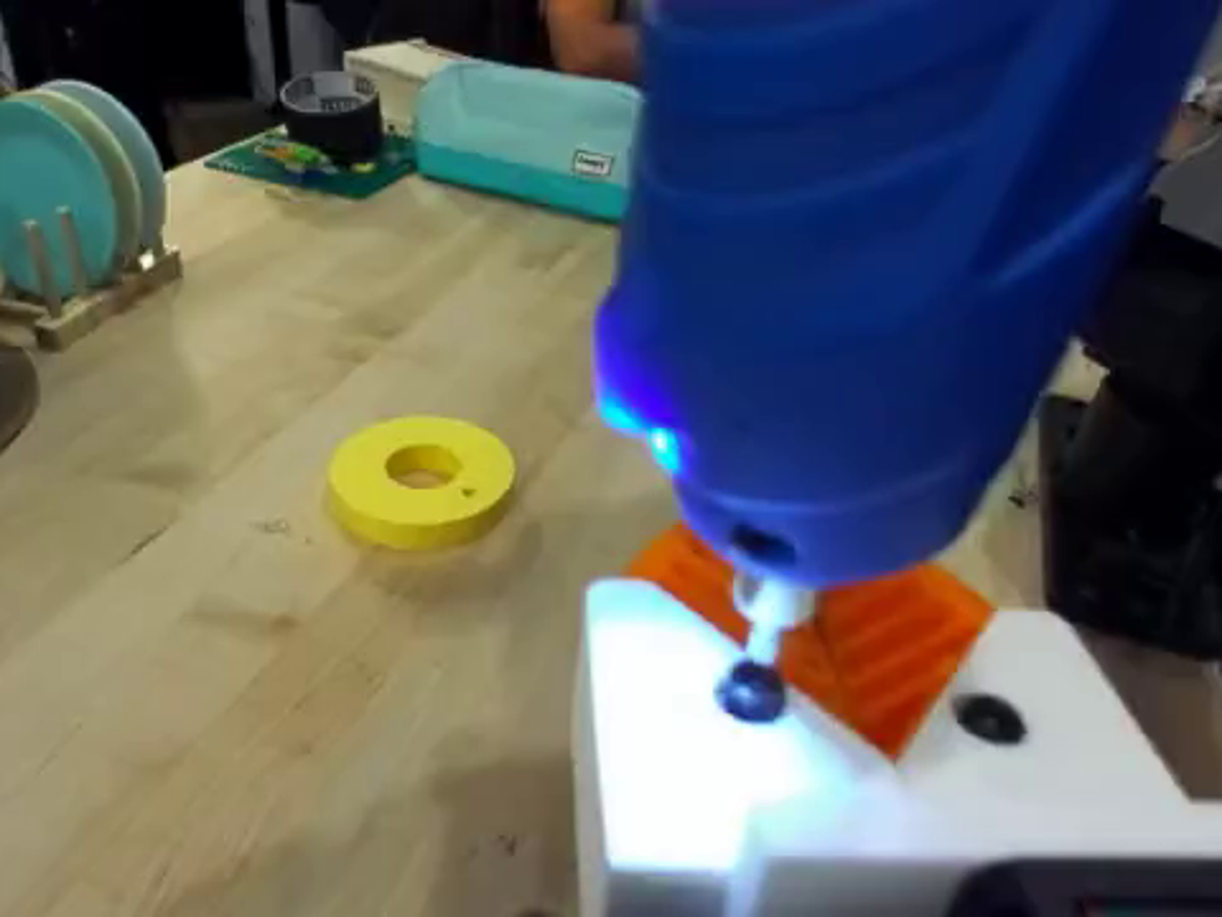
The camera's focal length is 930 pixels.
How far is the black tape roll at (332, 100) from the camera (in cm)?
80.1
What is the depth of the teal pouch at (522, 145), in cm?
74.1
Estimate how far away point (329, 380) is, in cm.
54.1
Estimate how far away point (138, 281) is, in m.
0.606
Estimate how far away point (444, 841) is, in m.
0.309
